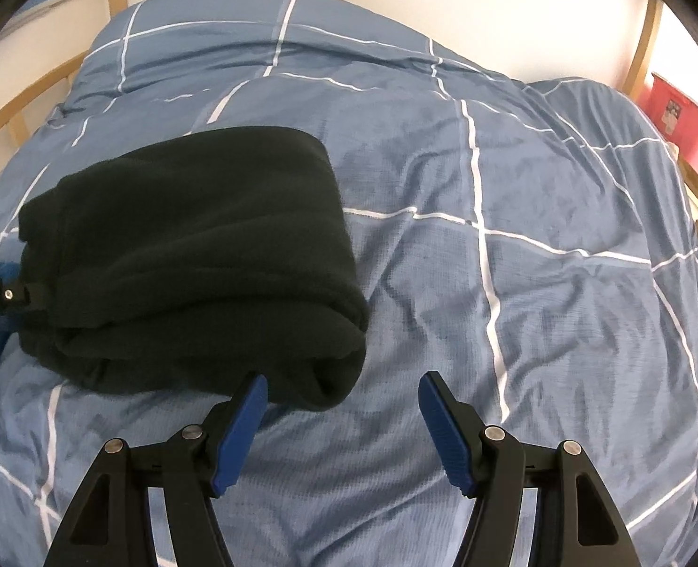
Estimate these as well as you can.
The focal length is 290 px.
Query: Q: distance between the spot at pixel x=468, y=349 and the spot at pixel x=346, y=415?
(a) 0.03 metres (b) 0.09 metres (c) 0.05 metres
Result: b
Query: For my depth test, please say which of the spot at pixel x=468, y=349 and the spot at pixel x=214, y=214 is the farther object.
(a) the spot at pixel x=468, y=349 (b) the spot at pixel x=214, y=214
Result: a
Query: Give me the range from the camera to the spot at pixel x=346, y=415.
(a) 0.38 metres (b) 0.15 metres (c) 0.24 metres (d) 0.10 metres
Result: b
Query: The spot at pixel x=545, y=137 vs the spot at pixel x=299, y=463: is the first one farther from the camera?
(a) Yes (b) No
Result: a
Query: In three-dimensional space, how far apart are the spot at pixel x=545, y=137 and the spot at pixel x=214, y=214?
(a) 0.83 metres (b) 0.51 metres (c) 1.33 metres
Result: b
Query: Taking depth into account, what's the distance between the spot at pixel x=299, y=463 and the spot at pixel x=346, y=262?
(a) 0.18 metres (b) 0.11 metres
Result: b
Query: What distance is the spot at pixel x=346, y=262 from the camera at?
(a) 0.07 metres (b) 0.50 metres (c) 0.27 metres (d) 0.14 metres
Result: d
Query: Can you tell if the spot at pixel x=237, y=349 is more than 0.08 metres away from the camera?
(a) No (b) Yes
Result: b
